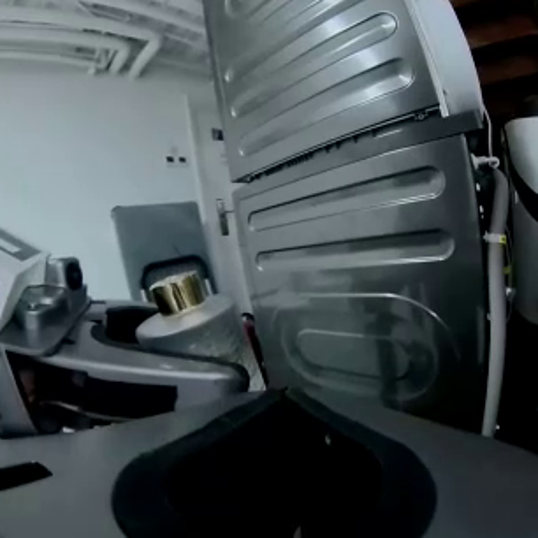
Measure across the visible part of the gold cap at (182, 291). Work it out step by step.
True size ≈ 3.1 cm
Opposite edges: (156, 302), (205, 283)
Size in the image = √((205 − 156)² + (302 − 283)²) = 53 px
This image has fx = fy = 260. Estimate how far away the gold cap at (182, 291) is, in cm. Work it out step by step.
Depth = focal length × true size / size in the image = 260 × 3.1 / 53 = 15.2 cm
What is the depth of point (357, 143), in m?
0.398
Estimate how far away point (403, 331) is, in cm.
40.5
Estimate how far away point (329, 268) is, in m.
0.478
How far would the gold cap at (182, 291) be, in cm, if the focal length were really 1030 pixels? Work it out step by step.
Depth = focal length × true size / size in the image = 1030 × 3.1 / 53 = 60.2 cm
